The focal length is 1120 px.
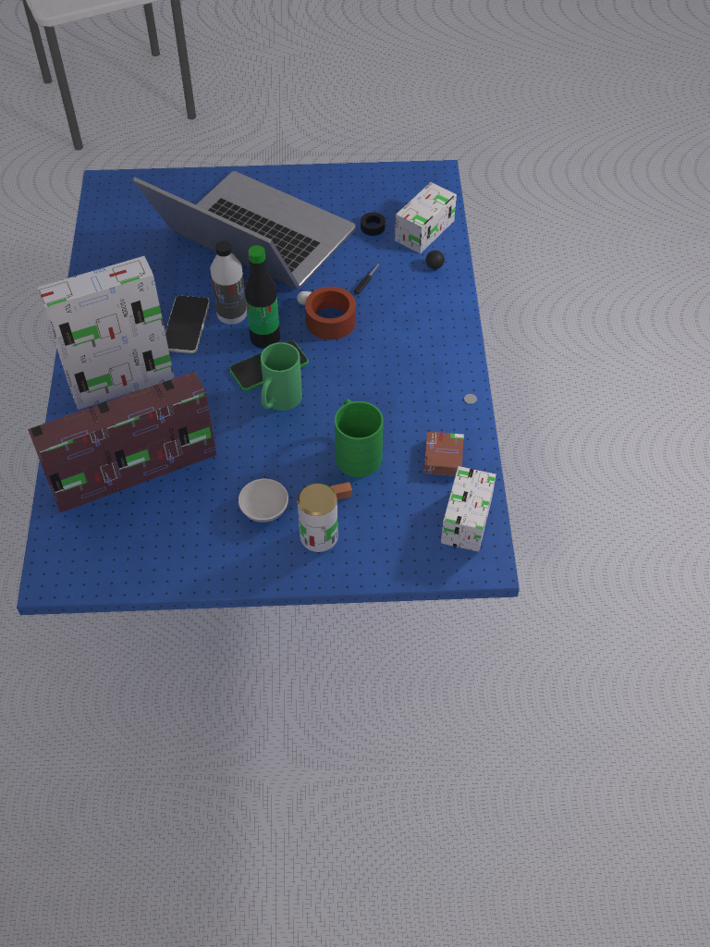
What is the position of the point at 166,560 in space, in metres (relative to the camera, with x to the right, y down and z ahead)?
(-0.325, 0.151, 1.936)

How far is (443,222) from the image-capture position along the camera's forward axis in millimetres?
2394

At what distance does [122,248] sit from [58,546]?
2.454ft

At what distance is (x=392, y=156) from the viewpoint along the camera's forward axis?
11.621 feet

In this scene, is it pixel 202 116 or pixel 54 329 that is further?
pixel 202 116

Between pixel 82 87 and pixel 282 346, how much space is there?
2.12 metres

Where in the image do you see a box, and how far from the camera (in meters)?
(468, 509), 1.910 meters

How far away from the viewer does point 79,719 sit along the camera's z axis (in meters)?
2.44

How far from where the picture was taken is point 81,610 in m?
1.90

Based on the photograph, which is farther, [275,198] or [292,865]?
[275,198]

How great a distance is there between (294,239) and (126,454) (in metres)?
0.69

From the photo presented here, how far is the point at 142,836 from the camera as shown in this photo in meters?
2.29

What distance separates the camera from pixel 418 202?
7.753 feet

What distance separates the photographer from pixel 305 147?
3570mm

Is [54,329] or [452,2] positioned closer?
[54,329]

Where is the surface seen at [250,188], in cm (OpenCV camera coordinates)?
(-23.0, -63.2, 248.5)

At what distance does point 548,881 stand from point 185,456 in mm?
1111

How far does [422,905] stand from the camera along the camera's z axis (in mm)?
2208
